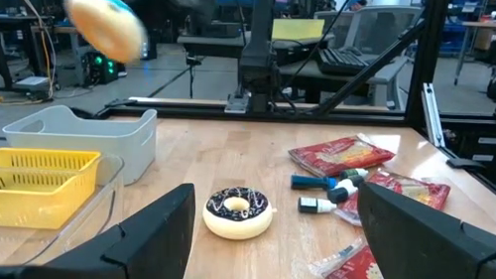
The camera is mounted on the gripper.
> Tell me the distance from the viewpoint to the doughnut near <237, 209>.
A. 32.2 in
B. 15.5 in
B
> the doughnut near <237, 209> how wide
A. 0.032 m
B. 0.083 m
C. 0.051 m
B
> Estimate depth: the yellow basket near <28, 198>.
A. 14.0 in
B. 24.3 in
A
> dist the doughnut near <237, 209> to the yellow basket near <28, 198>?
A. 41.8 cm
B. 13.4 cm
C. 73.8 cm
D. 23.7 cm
D
